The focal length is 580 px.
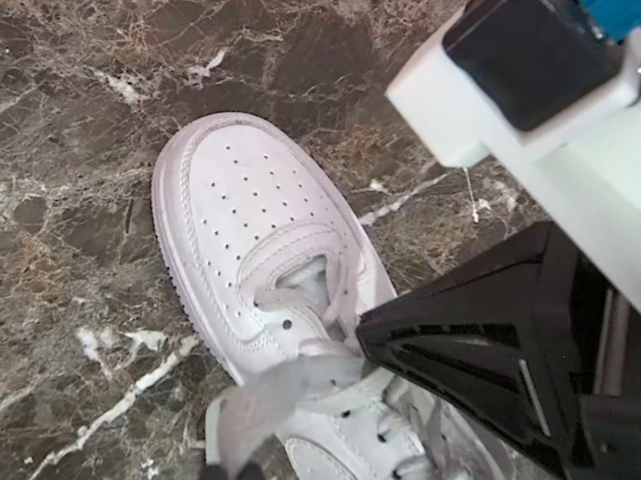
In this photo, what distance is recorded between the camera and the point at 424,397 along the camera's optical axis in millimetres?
258

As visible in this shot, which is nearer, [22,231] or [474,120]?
[474,120]

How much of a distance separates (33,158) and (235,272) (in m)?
0.123

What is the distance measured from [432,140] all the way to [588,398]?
2.64 inches

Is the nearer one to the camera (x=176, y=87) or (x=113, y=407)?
(x=113, y=407)

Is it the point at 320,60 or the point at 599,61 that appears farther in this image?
the point at 320,60

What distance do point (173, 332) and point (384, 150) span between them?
0.158 m

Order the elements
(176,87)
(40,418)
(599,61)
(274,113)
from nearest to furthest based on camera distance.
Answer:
(599,61)
(40,418)
(176,87)
(274,113)

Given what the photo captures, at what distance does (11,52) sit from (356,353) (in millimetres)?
222

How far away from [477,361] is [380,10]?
22.2 cm

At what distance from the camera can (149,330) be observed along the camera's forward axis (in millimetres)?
296

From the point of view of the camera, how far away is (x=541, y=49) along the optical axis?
133 millimetres

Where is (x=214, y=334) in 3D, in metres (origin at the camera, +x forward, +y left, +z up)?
(0.276, 0.051, -0.040)

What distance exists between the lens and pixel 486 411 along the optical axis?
0.716ft

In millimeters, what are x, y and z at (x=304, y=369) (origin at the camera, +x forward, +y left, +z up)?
(243, 8, -47)

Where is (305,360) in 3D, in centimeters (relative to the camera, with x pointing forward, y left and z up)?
(24.5, 0.8, -4.4)

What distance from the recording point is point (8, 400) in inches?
10.61

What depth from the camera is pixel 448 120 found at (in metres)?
0.150

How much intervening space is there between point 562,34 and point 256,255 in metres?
0.155

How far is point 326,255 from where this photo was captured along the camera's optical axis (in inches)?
10.38

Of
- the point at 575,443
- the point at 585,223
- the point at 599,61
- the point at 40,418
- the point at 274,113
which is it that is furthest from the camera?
the point at 274,113

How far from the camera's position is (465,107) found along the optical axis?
0.481ft

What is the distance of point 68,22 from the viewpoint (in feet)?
0.950
